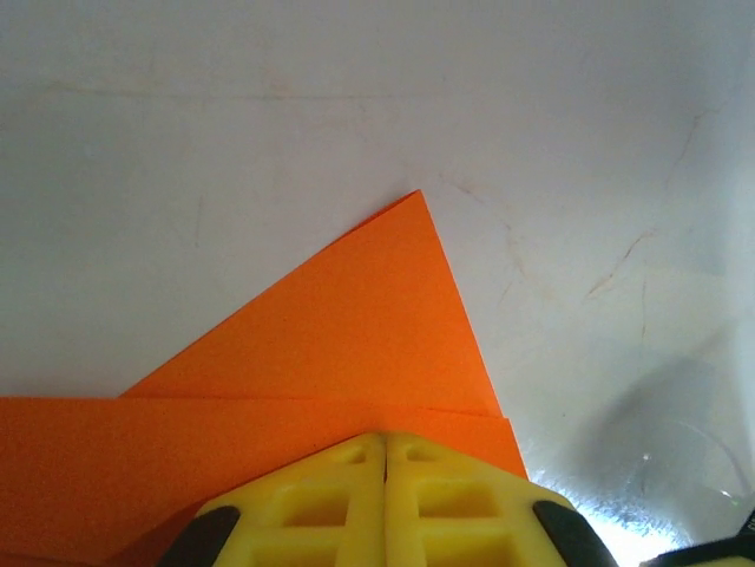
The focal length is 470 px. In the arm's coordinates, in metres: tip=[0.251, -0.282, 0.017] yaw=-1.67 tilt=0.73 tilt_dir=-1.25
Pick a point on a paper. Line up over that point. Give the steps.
Paper: at (354, 331)
Going straight down, the gripper lands at: (379, 451)
Gap right in the picture ≈ -0.007 m
Gap up in the picture ≈ 0.027 m
Picture right, in the arm's axes = (cos(yaw), sin(yaw)) = (cos(-1.67), sin(-1.67)) = (-0.099, -0.995)
Picture up, in the arm's axes = (-sin(yaw), cos(yaw)) = (0.995, -0.099)
Move = gap right × picture right + gap up × picture up = -0.007 × (-0.099, -0.995) + 0.027 × (0.995, -0.099) = (0.028, 0.004) m
New position = tip + move = (0.251, -0.282) + (0.028, 0.004) = (0.279, -0.278) m
Length of the move = √(0.028² + 0.004²) = 0.028 m
Already lined up (within 0.02 m)? 0.028 ≥ 0.02, so no
